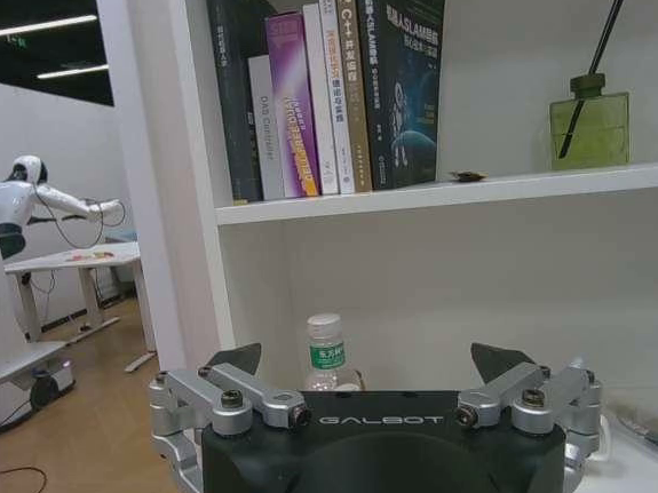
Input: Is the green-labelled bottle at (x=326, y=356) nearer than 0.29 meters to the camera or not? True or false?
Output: False
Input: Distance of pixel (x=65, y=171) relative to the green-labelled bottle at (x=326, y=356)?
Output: Around 4.5 meters, point to point.
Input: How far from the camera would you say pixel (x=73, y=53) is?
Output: It's roughly 5.0 meters from the lens.
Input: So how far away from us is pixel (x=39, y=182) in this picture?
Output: I'd estimate 2.7 meters.
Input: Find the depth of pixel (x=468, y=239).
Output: 0.7 meters or so.
